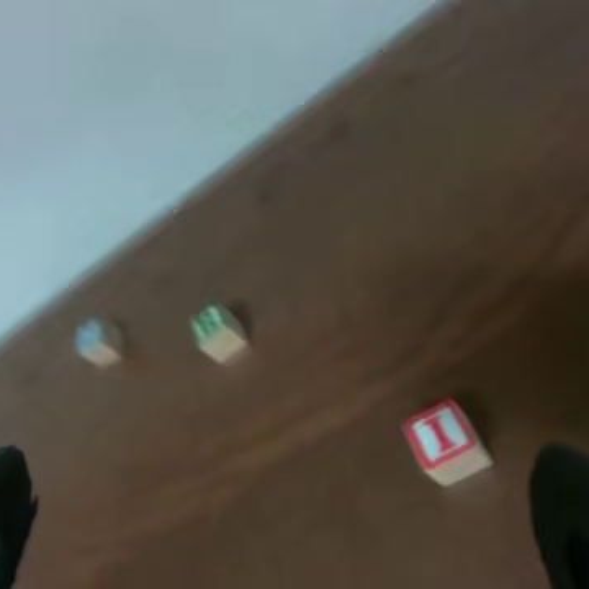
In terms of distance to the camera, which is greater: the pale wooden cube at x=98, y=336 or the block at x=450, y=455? The pale wooden cube
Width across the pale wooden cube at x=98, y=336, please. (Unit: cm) About 5.0 centimeters
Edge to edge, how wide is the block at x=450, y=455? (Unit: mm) About 33 millimeters
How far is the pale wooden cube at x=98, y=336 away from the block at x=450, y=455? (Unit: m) About 0.344 meters
